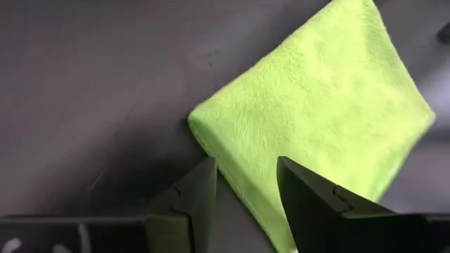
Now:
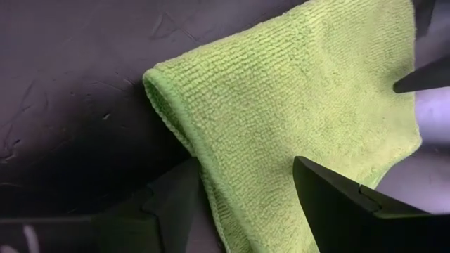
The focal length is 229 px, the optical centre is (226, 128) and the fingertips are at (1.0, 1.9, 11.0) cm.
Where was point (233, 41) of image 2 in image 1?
[246, 78]
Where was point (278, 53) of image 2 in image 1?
[280, 78]
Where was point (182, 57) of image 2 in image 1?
[212, 97]
